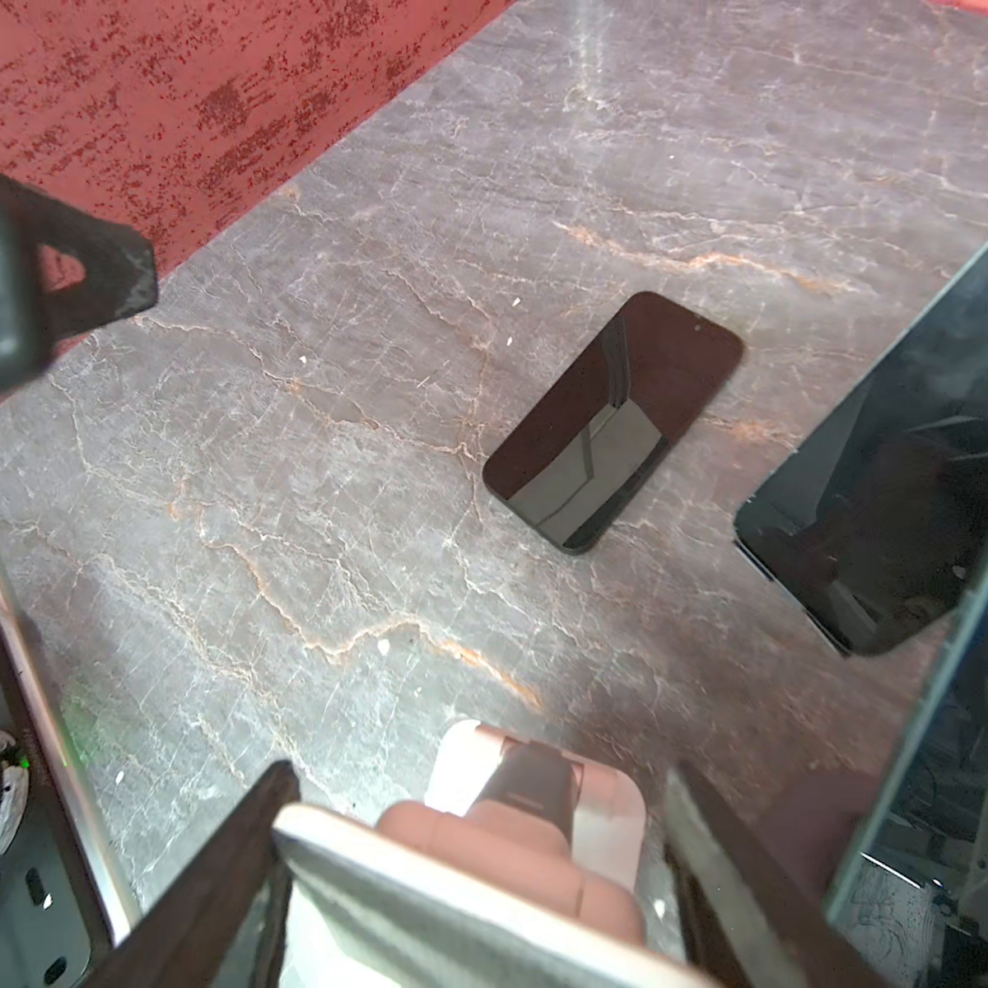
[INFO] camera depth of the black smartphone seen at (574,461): 29.3cm
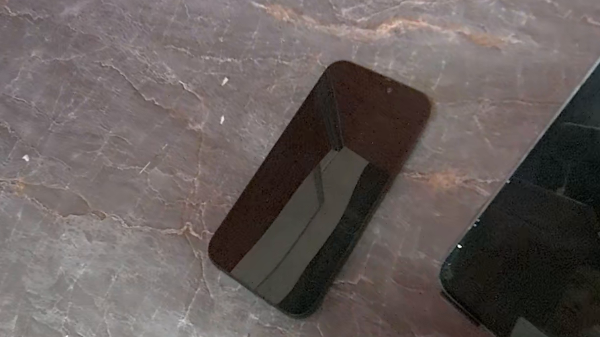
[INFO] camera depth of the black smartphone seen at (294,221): 25.8cm
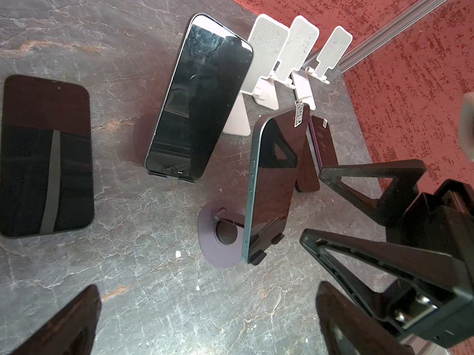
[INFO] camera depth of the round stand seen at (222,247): 28.9cm
